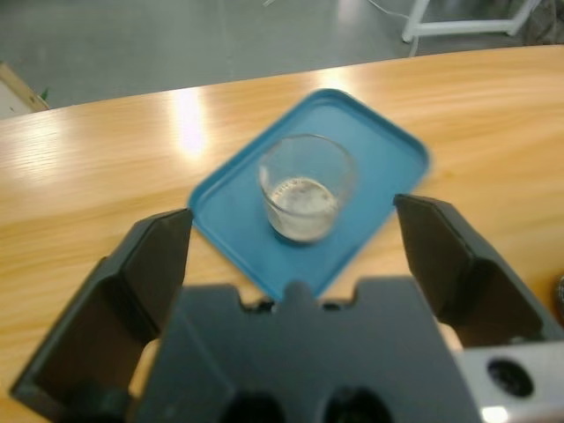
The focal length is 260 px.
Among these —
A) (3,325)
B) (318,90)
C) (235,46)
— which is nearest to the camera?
(3,325)

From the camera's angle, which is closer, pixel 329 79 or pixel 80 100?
pixel 329 79

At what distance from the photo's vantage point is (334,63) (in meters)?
1.39

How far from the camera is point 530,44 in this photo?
1.47m

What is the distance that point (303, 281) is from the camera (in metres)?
0.24

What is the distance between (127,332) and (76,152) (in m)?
0.31

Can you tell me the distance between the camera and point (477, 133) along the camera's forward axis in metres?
0.31

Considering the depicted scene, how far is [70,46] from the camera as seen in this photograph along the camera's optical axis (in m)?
1.38

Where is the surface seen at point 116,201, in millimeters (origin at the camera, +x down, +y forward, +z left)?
(-28, 272, 179)

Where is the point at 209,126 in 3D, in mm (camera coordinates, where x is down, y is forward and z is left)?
(-120, 308, 93)

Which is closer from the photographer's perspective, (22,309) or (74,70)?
(22,309)

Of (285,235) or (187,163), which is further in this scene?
(187,163)

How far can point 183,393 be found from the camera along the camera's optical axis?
4.1 cm

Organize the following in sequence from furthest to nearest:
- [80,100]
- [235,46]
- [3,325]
[235,46]
[80,100]
[3,325]

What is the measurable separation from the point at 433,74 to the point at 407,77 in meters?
0.04

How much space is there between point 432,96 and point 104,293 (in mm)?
400

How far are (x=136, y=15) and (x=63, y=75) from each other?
22.20 inches

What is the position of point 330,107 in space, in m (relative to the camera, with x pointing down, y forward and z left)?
(-0.150, 0.323, -0.053)

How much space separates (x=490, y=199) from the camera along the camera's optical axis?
281 millimetres

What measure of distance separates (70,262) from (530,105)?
1.850 feet

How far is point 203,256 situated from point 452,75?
39.4 centimetres

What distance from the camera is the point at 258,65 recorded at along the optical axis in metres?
1.37

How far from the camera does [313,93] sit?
316 mm
